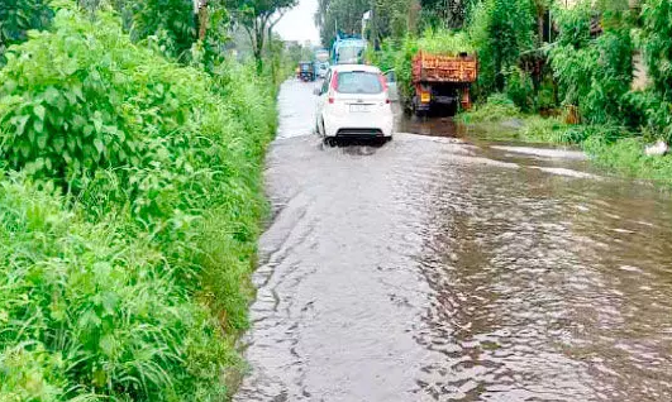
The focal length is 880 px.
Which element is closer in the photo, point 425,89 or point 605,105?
point 605,105

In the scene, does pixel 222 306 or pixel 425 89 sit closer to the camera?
pixel 222 306

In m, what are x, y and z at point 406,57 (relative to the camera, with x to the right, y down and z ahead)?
(2.78, -5.63, 34.20)

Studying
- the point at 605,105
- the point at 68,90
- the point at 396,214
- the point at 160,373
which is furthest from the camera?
the point at 605,105

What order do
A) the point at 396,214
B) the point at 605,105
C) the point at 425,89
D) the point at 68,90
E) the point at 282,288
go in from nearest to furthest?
1. the point at 68,90
2. the point at 282,288
3. the point at 396,214
4. the point at 605,105
5. the point at 425,89

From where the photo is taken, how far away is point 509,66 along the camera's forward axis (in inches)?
1120

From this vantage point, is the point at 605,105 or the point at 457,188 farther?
the point at 605,105

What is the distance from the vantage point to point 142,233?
5.87 meters

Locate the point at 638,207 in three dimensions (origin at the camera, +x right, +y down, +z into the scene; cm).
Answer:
(400, 9, 1138)

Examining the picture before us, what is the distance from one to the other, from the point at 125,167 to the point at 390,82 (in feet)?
124

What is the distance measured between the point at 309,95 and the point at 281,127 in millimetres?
23175

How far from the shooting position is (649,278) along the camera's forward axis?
25.3 ft

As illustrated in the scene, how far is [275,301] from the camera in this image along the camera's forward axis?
7394 mm

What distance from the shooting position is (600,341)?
19.8 feet

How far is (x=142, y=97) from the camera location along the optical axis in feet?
27.7

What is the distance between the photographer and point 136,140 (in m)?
6.94

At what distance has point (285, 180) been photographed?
14.5 m

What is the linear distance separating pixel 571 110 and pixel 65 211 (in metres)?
18.3

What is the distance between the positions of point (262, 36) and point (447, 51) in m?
18.6

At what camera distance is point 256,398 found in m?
5.32

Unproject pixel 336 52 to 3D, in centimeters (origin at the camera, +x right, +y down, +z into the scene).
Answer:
(1, -787, 4639)

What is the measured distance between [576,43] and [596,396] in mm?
16917

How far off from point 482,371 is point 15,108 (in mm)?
3668
